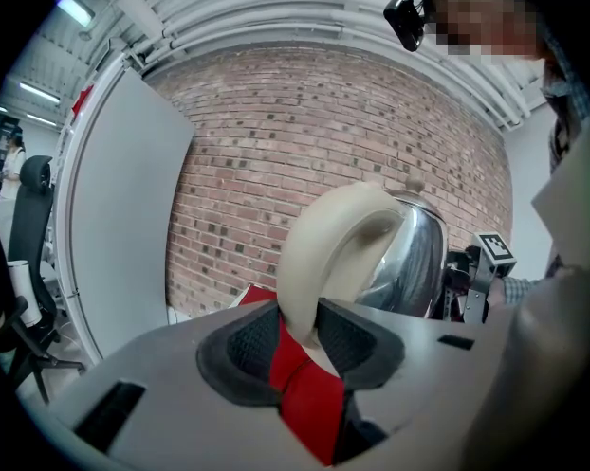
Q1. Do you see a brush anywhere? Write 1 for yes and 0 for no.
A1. 0

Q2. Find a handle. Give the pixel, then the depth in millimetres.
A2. (332, 245), 94 millimeters

